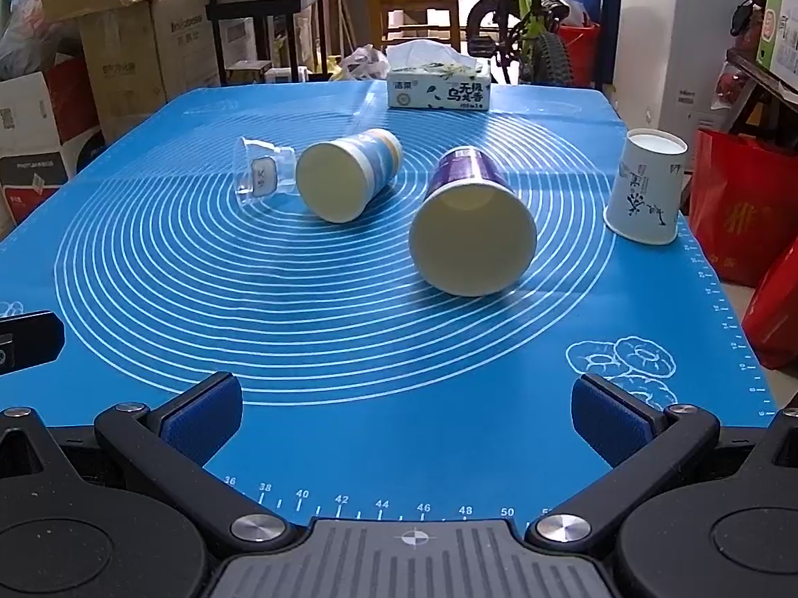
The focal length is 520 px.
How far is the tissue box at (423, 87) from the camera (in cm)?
66.1
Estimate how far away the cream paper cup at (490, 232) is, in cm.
33.1
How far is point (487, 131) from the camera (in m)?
0.58
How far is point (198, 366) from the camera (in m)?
0.30
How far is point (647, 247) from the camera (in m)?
0.39
